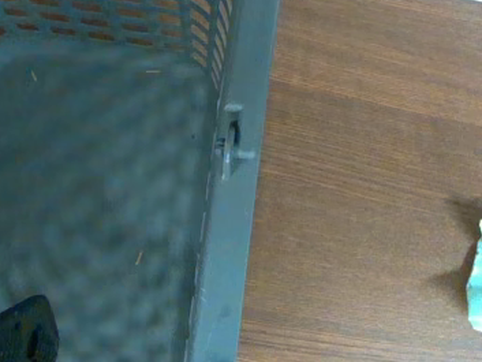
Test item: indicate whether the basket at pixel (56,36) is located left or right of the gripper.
left

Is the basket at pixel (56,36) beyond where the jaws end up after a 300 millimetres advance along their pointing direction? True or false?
True

